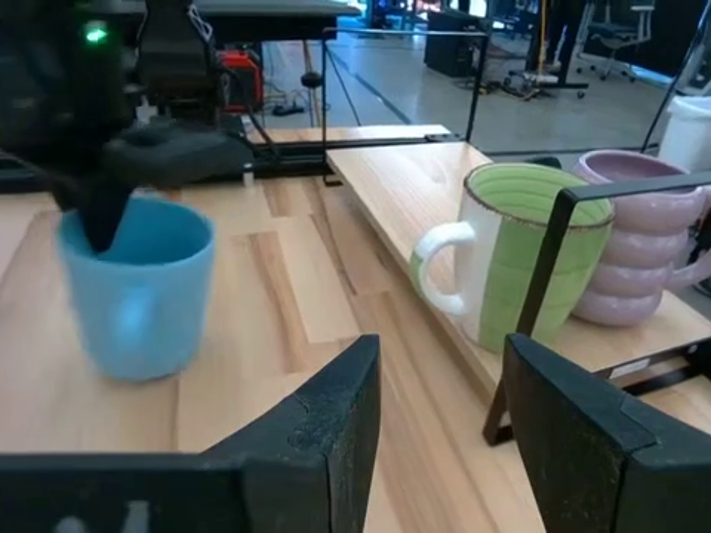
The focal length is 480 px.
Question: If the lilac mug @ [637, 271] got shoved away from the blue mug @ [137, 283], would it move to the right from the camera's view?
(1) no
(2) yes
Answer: (2) yes

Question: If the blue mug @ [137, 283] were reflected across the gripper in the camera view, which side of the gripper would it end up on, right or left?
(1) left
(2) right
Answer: (2) right

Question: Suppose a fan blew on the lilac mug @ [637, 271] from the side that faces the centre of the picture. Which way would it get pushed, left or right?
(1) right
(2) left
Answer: (1) right

